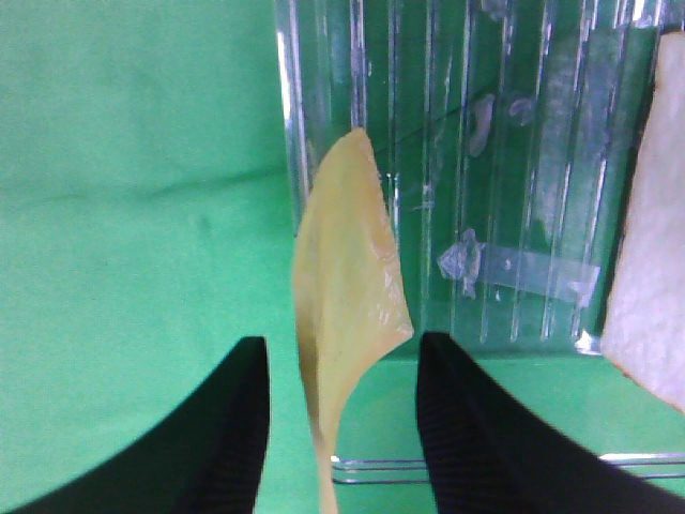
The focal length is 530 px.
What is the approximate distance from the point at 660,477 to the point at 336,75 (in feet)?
0.691

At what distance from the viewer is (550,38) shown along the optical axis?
158 mm

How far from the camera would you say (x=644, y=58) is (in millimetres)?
159

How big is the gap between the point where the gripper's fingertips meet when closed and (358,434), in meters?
0.111

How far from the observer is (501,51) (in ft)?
0.523

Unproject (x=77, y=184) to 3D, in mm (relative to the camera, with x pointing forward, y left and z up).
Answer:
(179, 88, 16)

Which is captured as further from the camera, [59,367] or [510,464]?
[59,367]

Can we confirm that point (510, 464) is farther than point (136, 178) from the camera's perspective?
No

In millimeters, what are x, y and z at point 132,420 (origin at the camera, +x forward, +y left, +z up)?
(220, 86, -77)

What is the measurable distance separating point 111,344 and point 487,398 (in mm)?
163

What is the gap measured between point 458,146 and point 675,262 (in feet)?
0.231

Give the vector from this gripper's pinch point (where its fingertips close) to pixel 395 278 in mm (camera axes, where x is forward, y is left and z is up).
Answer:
(60, -19, 16)

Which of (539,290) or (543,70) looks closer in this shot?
(543,70)

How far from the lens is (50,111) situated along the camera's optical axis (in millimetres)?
170

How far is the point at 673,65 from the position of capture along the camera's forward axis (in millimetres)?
147

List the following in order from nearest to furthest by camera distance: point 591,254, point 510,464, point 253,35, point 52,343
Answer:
point 510,464
point 253,35
point 591,254
point 52,343

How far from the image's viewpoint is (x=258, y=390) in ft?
0.343

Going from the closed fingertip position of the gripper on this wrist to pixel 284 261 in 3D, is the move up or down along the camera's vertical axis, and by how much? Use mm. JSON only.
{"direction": "up", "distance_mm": 22}

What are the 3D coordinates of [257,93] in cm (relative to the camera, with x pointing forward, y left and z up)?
(16.6, 2.6, 4.4)

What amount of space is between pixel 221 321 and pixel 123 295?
0.037 meters

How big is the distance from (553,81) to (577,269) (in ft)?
0.214

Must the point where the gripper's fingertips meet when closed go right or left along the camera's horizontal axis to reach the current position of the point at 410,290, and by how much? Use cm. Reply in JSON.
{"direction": "right", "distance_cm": 2.5}

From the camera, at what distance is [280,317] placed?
19.9 cm

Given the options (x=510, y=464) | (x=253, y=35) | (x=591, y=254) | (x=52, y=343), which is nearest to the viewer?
(x=510, y=464)

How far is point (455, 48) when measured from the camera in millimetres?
159

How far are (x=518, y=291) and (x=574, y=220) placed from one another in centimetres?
3.1

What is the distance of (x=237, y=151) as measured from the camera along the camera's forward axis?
0.174 metres
